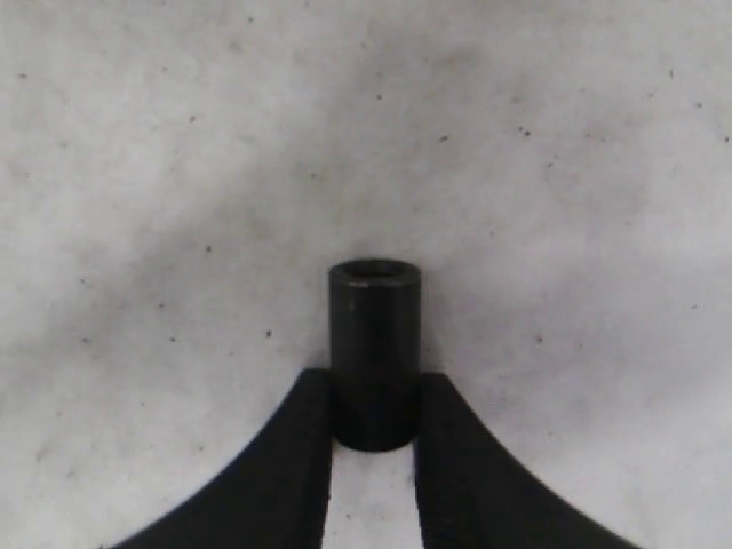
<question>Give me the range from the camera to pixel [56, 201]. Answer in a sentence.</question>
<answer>Measured from the camera, pixel [56, 201] is 10.5 cm away.</answer>
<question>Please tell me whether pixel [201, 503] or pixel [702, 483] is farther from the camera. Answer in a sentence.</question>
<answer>Between pixel [201, 503] and pixel [702, 483], the object deeper in the scene is pixel [702, 483].</answer>
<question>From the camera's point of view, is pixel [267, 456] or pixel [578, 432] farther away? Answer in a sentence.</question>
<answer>Of pixel [578, 432] and pixel [267, 456], the more remote from the camera is pixel [578, 432].</answer>
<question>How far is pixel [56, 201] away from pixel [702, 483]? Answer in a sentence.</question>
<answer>From pixel [56, 201] to pixel [702, 483] it is 15.4 cm.</answer>
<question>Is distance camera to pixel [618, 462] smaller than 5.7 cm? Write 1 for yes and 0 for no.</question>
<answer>0</answer>
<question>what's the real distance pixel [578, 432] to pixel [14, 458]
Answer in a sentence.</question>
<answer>From pixel [578, 432] to pixel [14, 458] it is 12.0 cm.</answer>
